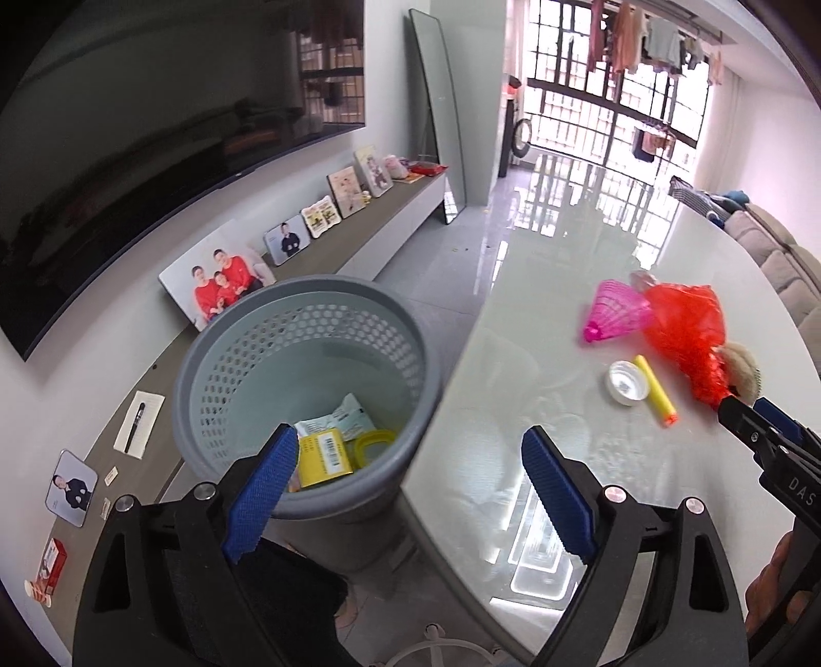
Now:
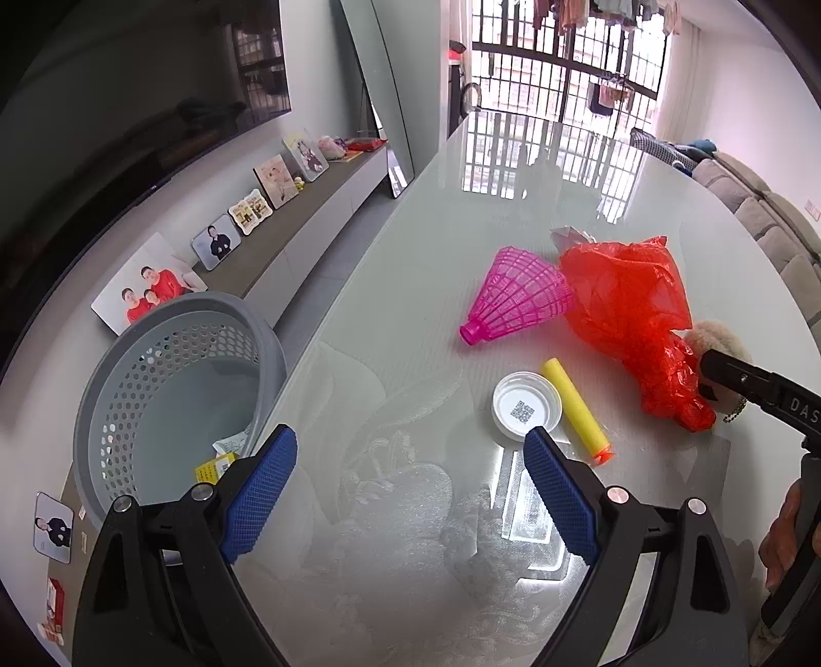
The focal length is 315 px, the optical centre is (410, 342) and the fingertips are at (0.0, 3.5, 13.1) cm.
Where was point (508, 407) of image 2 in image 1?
[615, 383]
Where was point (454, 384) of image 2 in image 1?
[580, 365]
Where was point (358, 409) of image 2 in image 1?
[524, 376]
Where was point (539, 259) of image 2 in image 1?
[630, 289]
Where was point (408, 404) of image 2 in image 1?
[555, 375]
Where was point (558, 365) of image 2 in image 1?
[643, 359]
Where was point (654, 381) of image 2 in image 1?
[701, 377]
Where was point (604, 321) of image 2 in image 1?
[672, 335]
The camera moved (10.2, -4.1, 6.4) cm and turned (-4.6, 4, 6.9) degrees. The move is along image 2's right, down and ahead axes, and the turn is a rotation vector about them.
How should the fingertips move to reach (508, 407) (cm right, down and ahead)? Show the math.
Match in image 1: (615, 383)
Lens distortion: too large to triangulate
Estimated depth: about 16.9 cm
Right of the camera: about 5.5 cm
Down from the camera: about 3.6 cm
Offset = (right, down, depth) - fingertips = (5.5, 3.6, 16.9) - (0.0, 3.5, 13.1) = (5.5, 0.1, 3.8) cm
Between the fingers? no
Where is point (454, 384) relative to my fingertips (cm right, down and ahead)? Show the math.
Match in image 1: (580, 365)
Lens distortion: too large to triangulate
Estimated depth: about 18.5 cm
Right of the camera = (x - centre x) * depth / focal length = (454 - 410) * 18.5 / 315 = 2.6 cm
Down from the camera = (y - centre y) * depth / focal length = (384 - 342) * 18.5 / 315 = 2.5 cm
Offset = (right, down, depth) - fingertips = (2.6, 2.5, 18.5) - (0.0, 3.5, 13.1) = (2.6, -1.0, 5.4) cm
Between the fingers? no
